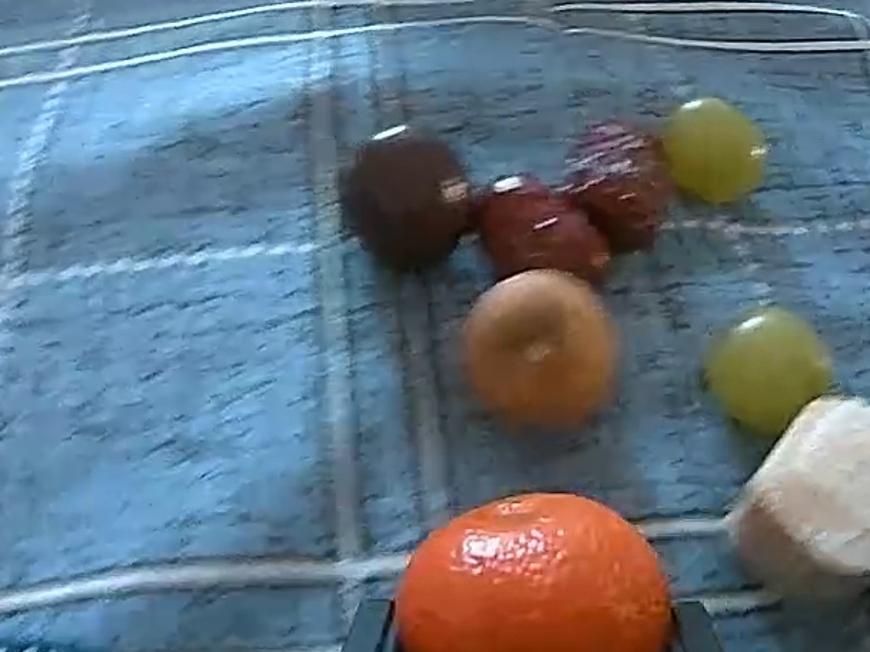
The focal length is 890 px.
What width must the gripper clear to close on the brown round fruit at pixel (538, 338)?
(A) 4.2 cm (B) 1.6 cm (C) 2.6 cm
C
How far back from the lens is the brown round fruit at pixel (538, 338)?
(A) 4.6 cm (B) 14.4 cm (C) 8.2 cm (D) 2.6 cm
B
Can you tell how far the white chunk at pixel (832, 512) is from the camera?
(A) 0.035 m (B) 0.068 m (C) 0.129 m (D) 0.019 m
C
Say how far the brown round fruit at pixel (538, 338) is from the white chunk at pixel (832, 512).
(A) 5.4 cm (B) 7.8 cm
A
